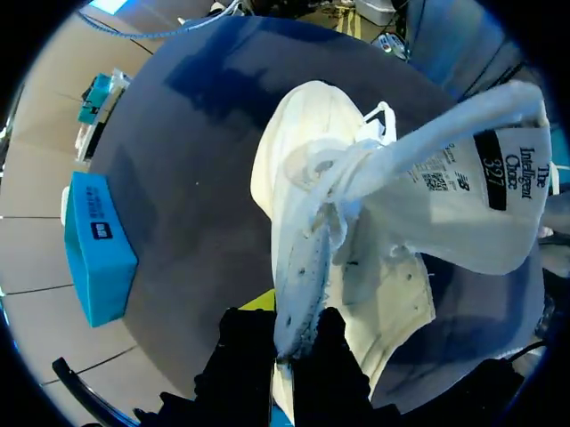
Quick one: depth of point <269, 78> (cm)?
24.9 cm
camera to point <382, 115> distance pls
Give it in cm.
20.4 cm
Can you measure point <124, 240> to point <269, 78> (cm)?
46.6 cm
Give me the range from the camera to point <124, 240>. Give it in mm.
331 mm
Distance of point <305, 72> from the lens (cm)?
23.4 cm
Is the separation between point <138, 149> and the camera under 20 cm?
No
